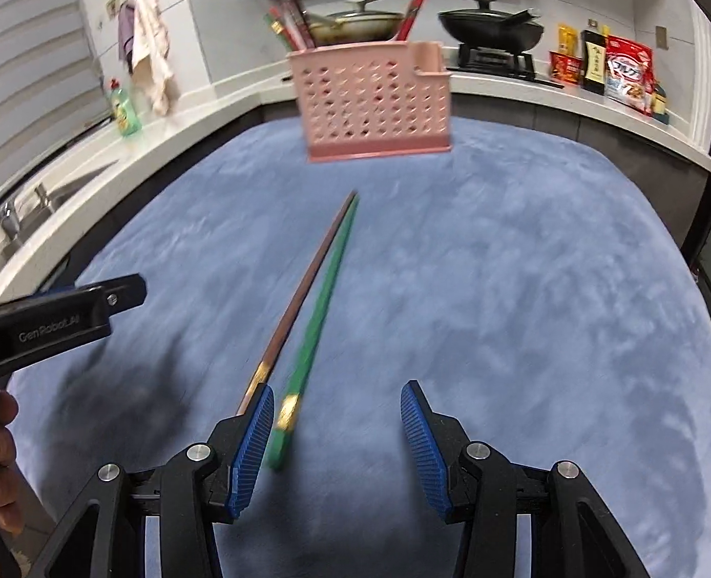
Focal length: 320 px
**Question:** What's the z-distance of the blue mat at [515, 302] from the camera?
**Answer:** 19.0 centimeters.

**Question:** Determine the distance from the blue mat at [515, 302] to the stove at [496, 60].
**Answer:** 90.5 centimeters.

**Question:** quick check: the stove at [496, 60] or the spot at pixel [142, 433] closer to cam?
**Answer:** The spot at pixel [142, 433].

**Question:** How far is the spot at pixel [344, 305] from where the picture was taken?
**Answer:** 20.2 centimeters.

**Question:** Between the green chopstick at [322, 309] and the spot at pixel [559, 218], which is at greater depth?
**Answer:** The spot at pixel [559, 218].

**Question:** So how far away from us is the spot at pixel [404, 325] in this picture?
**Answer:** 18.7 centimeters.

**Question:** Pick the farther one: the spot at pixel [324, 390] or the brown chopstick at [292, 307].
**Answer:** The brown chopstick at [292, 307].

